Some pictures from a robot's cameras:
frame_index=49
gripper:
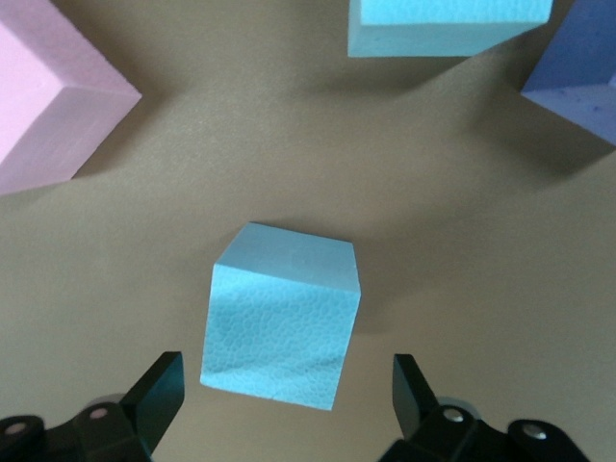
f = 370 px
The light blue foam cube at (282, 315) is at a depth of 6.0 in.
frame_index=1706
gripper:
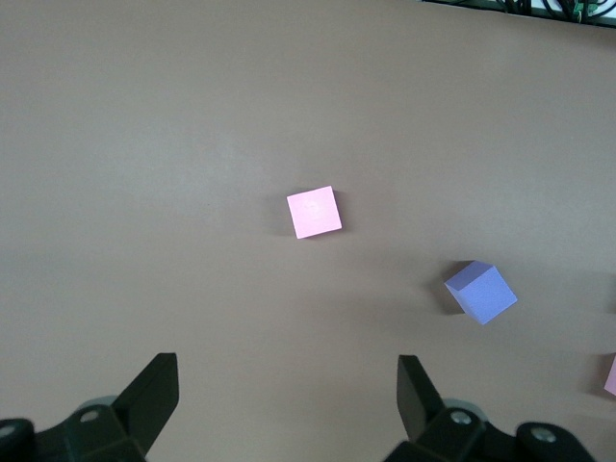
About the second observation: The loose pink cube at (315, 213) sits 20.2 in from the camera.
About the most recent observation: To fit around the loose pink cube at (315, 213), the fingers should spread 2.5 in.
